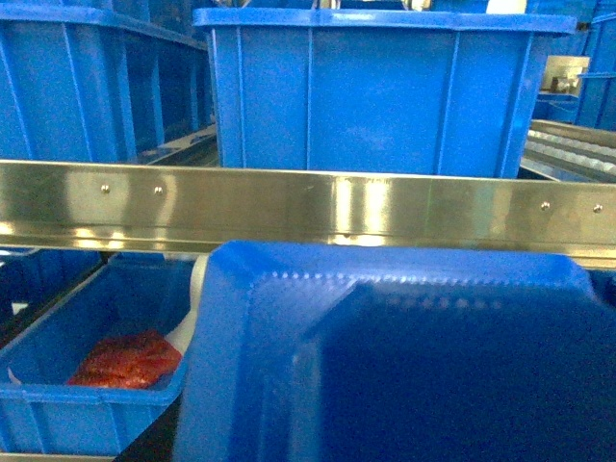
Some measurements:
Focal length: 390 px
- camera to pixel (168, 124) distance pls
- Looks like 56.6 cm.
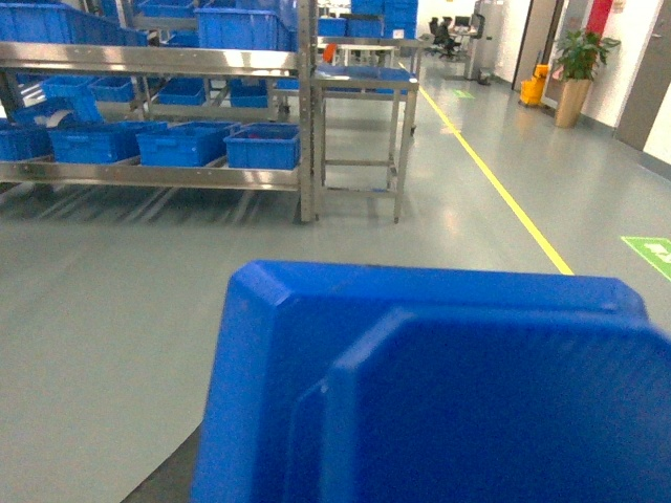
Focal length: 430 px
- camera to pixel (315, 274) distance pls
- Looks like 7.6 cm.
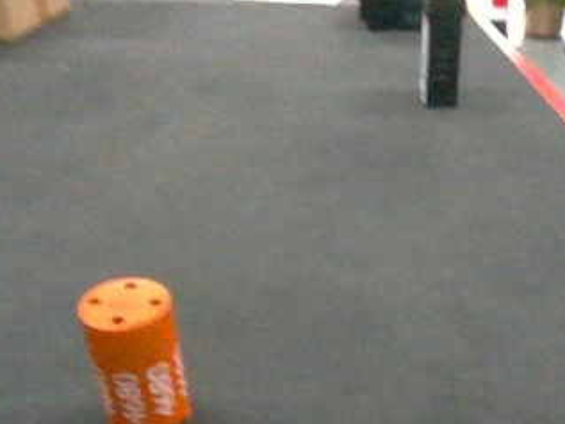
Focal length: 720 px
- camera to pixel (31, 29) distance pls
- Looks like 125.9 cm.
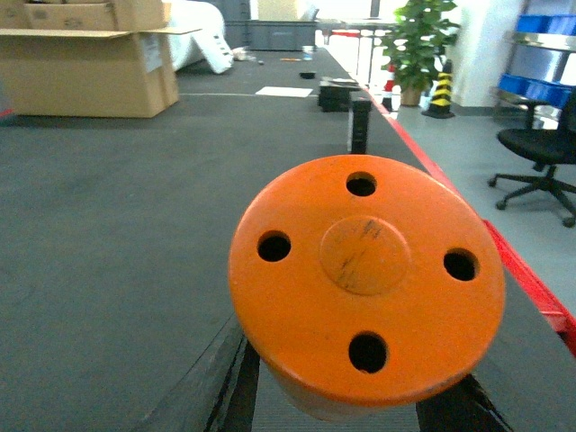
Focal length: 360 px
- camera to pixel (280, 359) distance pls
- Looks like 6.4 cm.
